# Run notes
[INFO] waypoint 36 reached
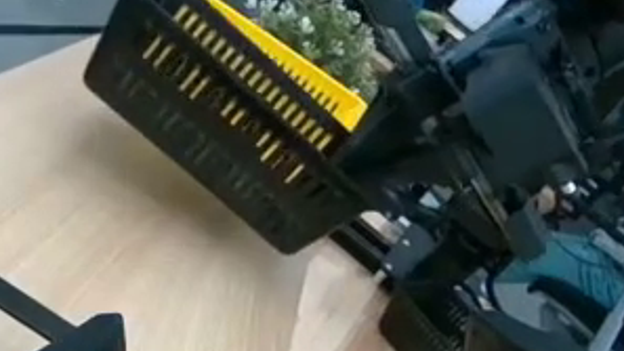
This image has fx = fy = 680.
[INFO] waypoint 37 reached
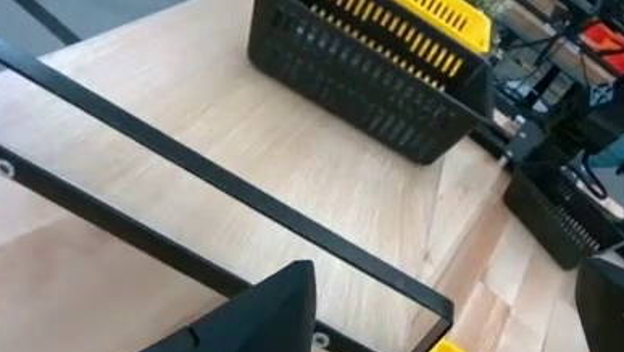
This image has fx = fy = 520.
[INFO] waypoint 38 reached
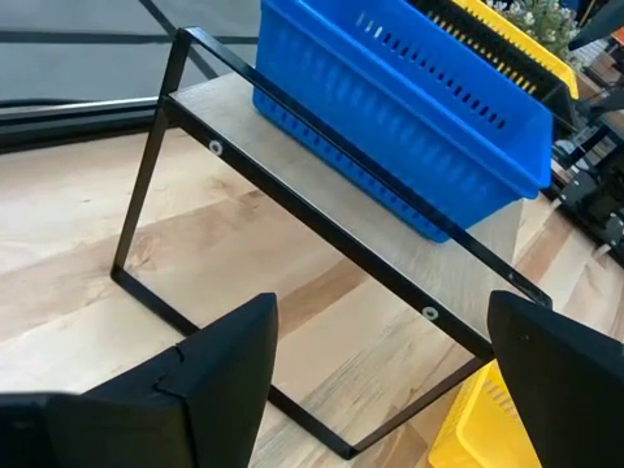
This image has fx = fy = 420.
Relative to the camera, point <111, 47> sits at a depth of 176.5 cm.
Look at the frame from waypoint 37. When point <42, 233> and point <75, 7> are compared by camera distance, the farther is point <75, 7>.
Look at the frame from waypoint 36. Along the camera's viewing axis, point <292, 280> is 36.1 cm out.
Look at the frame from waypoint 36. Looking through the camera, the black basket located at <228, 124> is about 33.1 cm away.
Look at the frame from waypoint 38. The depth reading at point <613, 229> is 68.7 cm.
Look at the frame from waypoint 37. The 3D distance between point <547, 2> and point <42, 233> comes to 216.7 cm.
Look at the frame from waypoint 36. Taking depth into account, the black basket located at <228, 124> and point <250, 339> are 10.4 cm apart.
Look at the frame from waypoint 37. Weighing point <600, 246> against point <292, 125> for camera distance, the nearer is point <292, 125>.
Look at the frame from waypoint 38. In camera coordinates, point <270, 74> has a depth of 21.9 cm.
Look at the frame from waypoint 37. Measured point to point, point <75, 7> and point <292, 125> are 203.1 cm apart.
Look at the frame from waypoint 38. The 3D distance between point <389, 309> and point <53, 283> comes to 26.0 cm.
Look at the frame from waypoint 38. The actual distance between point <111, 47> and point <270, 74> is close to 186.0 cm.
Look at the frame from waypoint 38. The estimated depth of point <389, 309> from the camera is 38.3 cm.
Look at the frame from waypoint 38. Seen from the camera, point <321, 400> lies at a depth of 29.9 cm.
